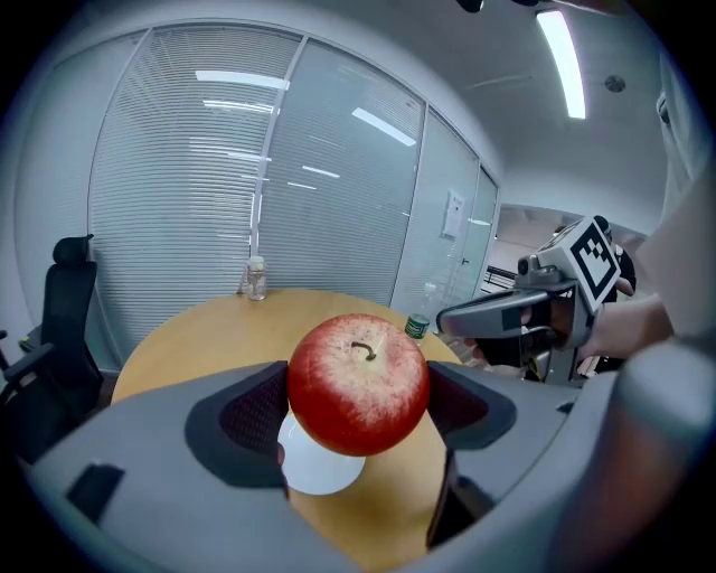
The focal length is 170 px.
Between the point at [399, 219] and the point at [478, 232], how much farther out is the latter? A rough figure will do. 84 centimetres
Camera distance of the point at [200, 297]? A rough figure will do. 71 centimetres
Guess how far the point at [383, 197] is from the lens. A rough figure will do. 111 centimetres
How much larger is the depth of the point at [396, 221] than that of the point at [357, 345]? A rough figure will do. 117 centimetres
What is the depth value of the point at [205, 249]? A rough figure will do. 67 centimetres
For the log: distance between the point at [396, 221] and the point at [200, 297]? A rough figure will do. 138 centimetres
